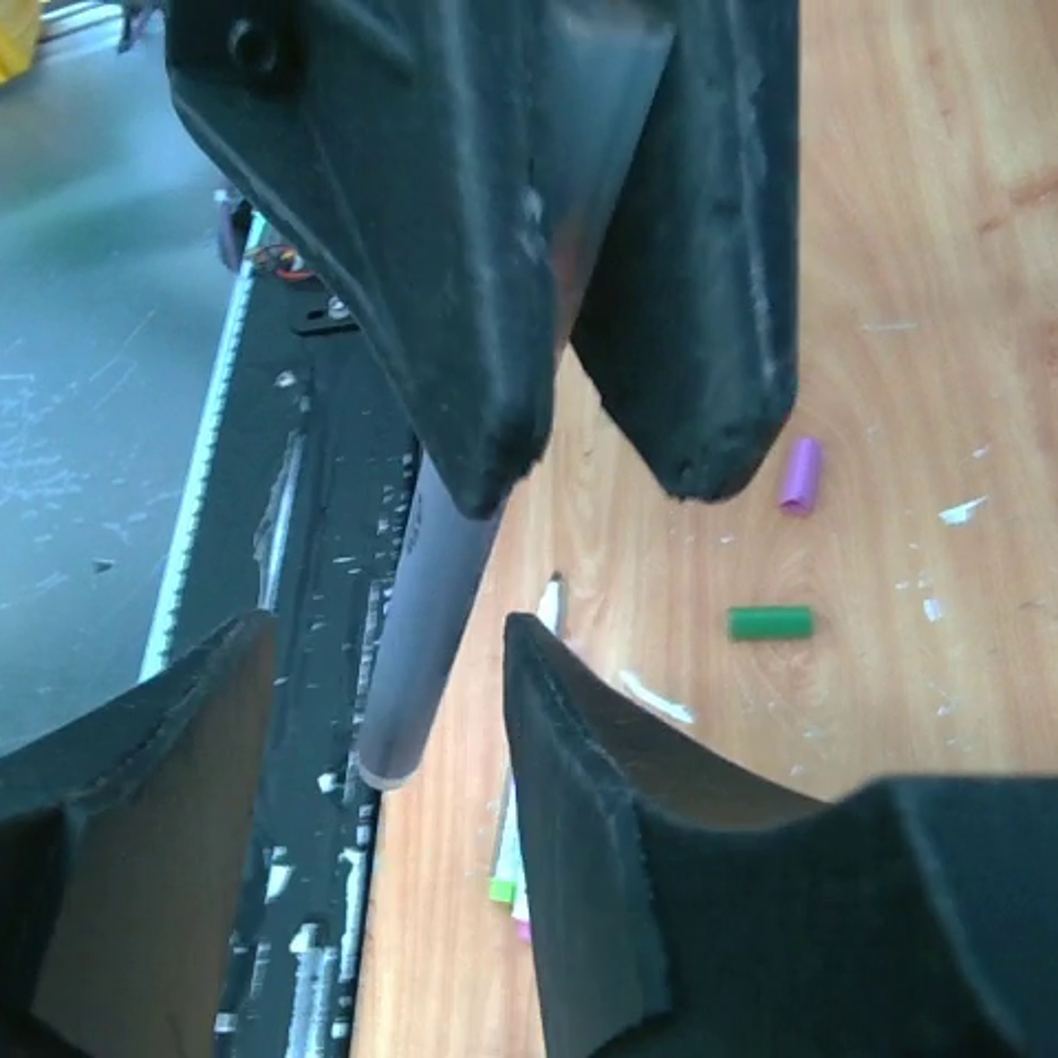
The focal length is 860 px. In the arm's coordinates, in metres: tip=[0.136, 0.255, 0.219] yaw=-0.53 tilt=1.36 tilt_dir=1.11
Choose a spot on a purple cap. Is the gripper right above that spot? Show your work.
Purple cap: pixel (805, 463)
Spot straight below the gripper: (577, 820)
Offset right in the picture ≈ 0.107 m
Offset up in the picture ≈ 0.132 m
Picture right, in the arm's axes = (cos(yaw), sin(yaw)) = (cos(-0.53), sin(-0.53)) = (0.863, -0.506)
Picture up, in the arm's axes = (-sin(yaw), cos(yaw)) = (0.506, 0.863)
Move = offset right · picture right + offset up · picture up = 0.107 · (0.863, -0.506) + 0.132 · (0.506, 0.863) = (0.159, 0.060) m
Target = tip + move = (0.136, 0.255) + (0.159, 0.060) = (0.295, 0.315) m
Length of the move = √(0.159² + 0.060²) = 0.170 m
Lined up (within 0.02 m)? 0.170 ≥ 0.02, so no
